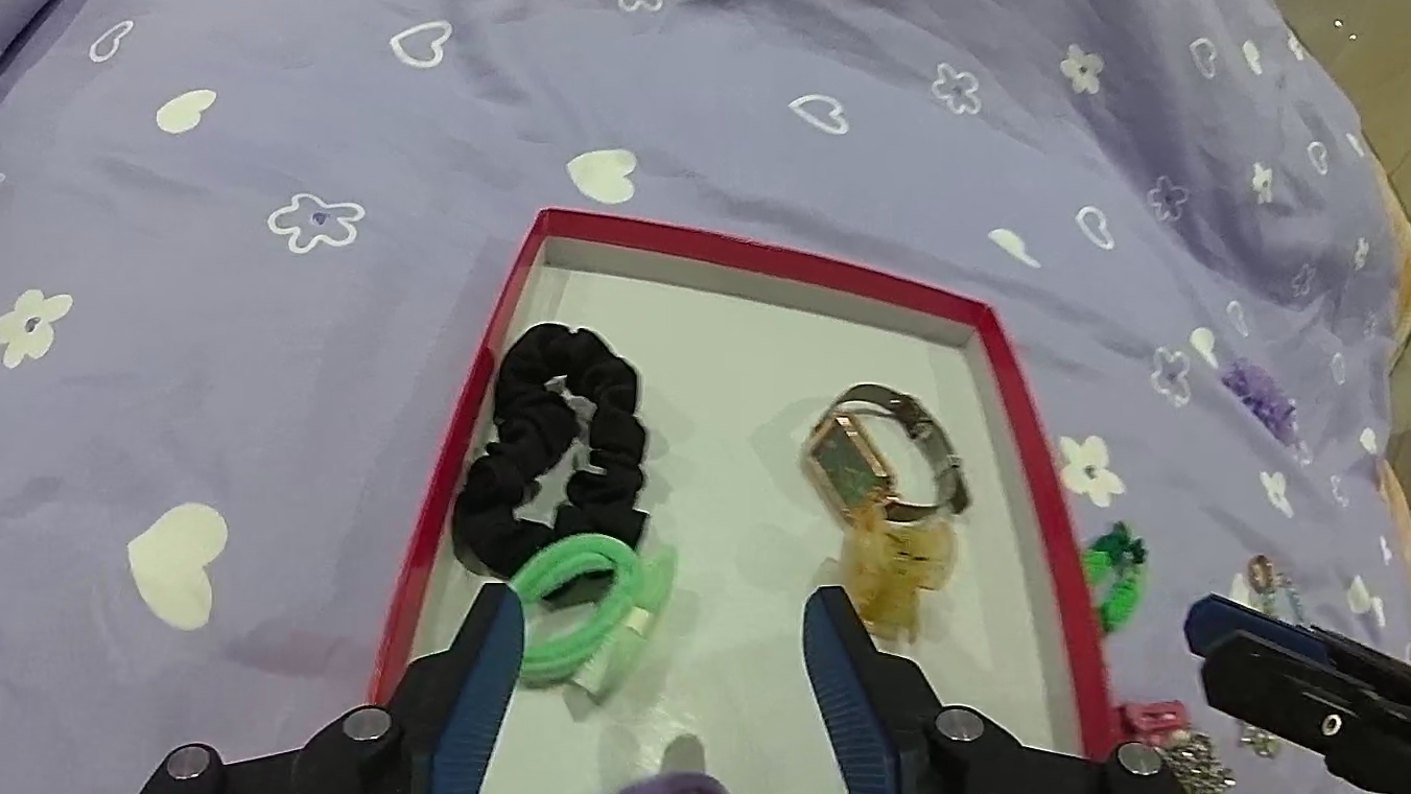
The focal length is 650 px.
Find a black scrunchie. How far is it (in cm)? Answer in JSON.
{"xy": [533, 416], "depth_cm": 20.2}
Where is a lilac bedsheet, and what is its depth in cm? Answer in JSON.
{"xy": [172, 303], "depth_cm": 19.8}
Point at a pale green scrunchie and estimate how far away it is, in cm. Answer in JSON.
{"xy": [626, 614], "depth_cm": 16.9}
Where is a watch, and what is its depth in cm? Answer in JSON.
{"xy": [846, 463], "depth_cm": 21.7}
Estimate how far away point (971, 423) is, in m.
0.264
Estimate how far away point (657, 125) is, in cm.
32.6
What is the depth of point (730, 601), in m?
0.196
